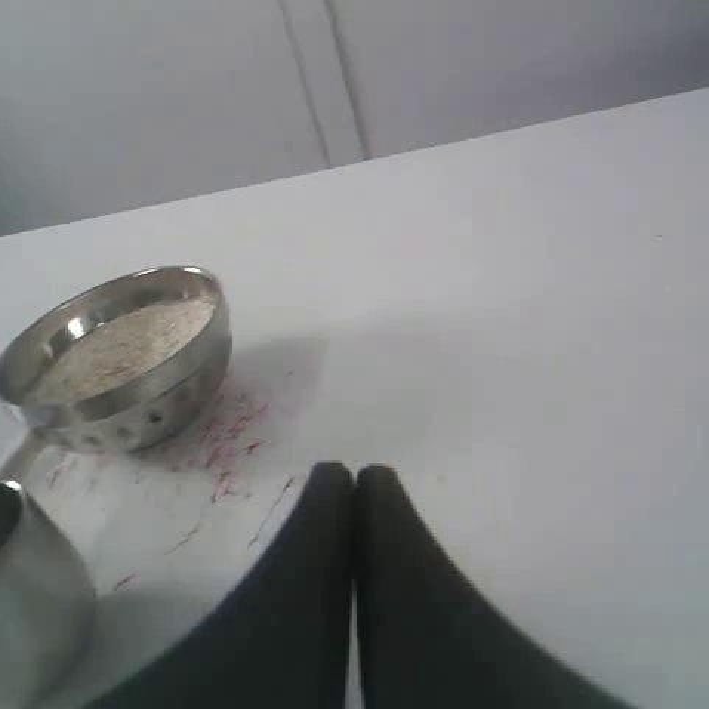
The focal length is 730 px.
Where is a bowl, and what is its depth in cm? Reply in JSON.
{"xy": [133, 406], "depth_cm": 38.7}
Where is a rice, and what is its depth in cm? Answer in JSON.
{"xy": [125, 347], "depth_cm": 44.8}
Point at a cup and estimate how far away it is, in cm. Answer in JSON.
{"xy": [0, 606], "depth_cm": 27.9}
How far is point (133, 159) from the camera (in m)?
1.101
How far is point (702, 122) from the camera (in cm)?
60.0
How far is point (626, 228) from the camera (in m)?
0.498
